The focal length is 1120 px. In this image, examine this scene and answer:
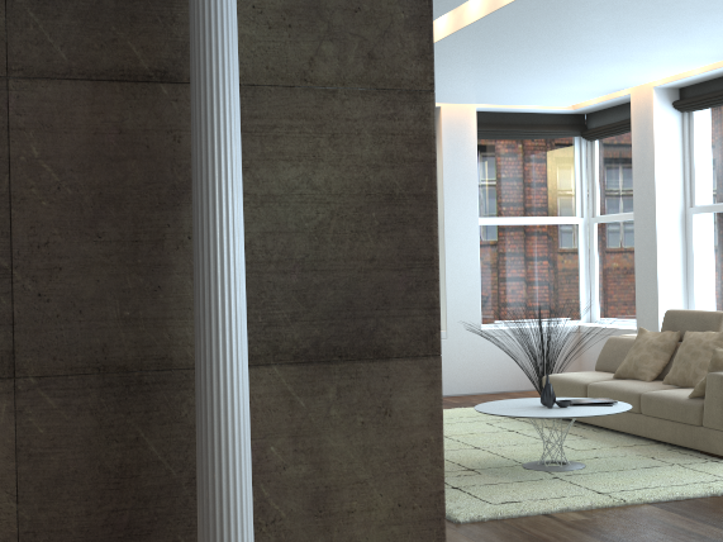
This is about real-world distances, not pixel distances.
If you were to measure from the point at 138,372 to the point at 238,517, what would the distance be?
621mm

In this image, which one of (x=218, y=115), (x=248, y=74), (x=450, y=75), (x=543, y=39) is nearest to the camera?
(x=218, y=115)

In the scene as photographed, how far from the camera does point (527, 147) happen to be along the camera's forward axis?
1229 centimetres

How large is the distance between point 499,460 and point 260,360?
3910mm

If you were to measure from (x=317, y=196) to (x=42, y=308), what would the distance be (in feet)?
3.41

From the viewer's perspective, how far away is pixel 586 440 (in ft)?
27.4

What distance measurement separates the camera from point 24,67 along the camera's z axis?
12.4ft

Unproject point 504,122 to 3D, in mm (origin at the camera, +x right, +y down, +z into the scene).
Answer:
(1547, -1607, 12085)

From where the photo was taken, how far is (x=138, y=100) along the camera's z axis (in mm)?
3904

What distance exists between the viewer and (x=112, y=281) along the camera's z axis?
153 inches

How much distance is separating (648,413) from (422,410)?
438 cm

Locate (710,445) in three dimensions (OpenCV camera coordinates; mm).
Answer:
(2338, 1164, 7462)

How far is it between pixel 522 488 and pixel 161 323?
3.35 meters

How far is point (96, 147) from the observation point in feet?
12.7

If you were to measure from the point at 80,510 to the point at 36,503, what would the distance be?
15cm

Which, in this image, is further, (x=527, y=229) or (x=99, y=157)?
(x=527, y=229)

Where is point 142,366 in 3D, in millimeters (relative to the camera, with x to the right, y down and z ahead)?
(-757, 330, 3906)

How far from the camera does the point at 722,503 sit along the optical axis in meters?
6.14

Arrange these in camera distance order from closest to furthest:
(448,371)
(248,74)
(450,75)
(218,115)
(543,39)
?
1. (218,115)
2. (248,74)
3. (543,39)
4. (450,75)
5. (448,371)

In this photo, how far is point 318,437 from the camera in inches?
161

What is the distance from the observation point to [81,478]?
384 cm

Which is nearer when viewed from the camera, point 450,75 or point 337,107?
point 337,107

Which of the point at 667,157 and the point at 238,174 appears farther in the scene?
the point at 667,157
